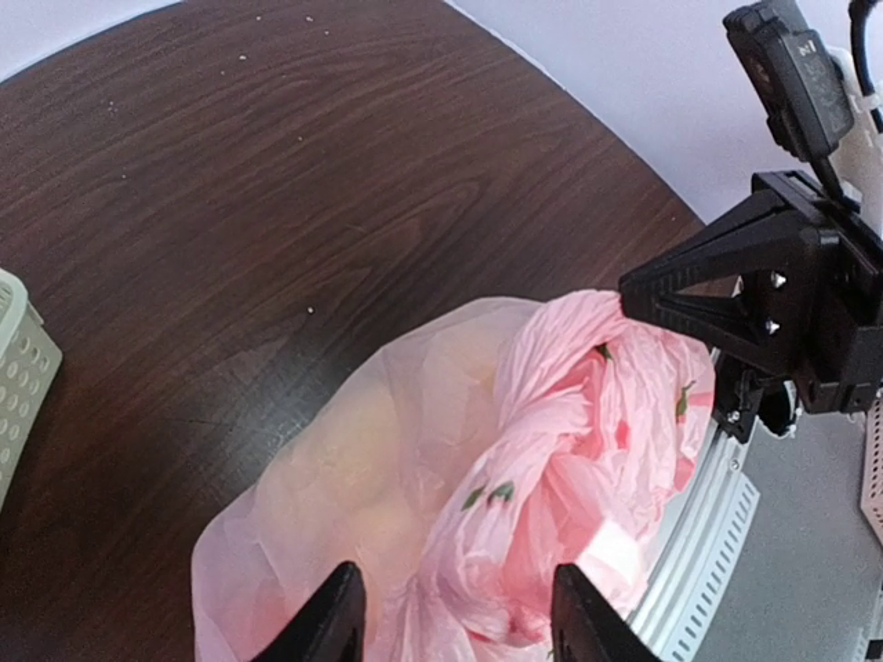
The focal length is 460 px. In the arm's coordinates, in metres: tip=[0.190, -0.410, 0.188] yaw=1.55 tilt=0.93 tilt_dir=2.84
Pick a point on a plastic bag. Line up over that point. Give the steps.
Plastic bag: at (516, 440)
Going straight down, the gripper lands at: (418, 578)
Error right in the image ~ 0.027 m
Error up in the image ~ 0.042 m
Image right, in the arm's axes = (cos(yaw), sin(yaw)) = (cos(1.55), sin(1.55)) = (0.021, 1.000)
Image up, in the arm's axes = (-sin(yaw), cos(yaw)) = (-1.000, 0.021)
Move = error right * image right + error up * image up = 0.027 * (0.021, 1.000) + 0.042 * (-1.000, 0.021) = (-0.041, 0.028) m
Target = tip + move = (0.190, -0.410) + (-0.041, 0.028) = (0.149, -0.382) m
Length of the move = sqrt((-0.041)**2 + 0.028**2) = 0.050 m
Lined up before moving (within 0.02 m)? 0.050 >= 0.02, so no
